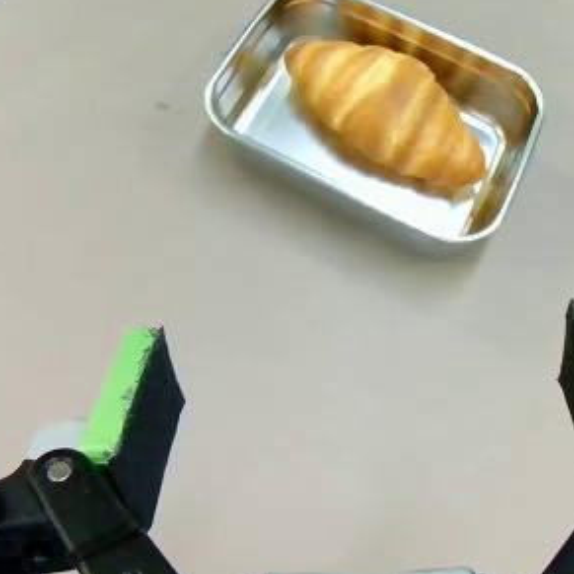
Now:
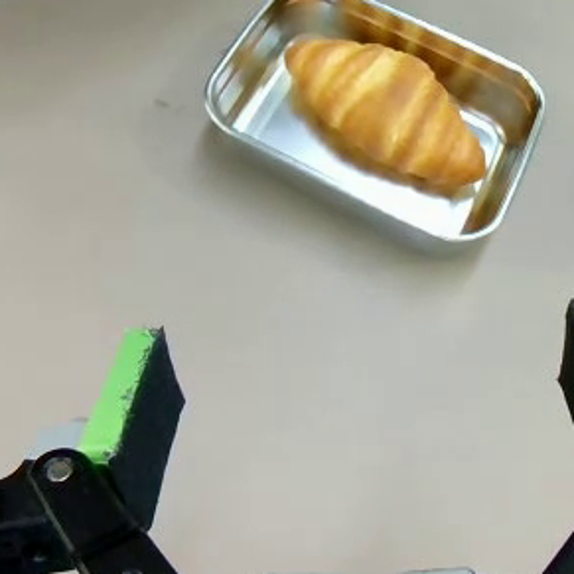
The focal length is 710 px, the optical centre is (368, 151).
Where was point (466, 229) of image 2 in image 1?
[466, 231]
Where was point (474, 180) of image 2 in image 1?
[473, 181]
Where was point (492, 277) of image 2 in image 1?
[491, 278]
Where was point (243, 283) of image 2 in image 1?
[243, 284]
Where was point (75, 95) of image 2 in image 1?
[76, 97]
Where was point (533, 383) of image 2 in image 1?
[532, 384]
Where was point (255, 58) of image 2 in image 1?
[255, 59]
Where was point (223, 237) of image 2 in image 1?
[224, 239]
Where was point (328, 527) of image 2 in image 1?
[328, 528]
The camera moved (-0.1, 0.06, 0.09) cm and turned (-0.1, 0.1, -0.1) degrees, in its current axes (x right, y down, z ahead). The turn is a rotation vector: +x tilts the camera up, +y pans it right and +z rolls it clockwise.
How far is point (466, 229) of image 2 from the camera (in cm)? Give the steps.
Same point in image 1: (466, 231)
Lens distortion: small
With the camera's turn undone = (466, 231) rotated by (0.1, -0.1, 0.1) degrees = (465, 230)
Shift in x = 465 - 466 = -1 px, too small to triangulate
Depth: about 44.3 cm
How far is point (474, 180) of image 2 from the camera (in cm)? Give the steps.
Same point in image 1: (473, 181)
Lens distortion: small
With the camera's turn undone = (473, 181) rotated by (0.1, -0.1, 0.1) degrees = (472, 180)
Shift in x = 472 - 474 = -2 px, too small to triangulate
Depth: about 45.4 cm
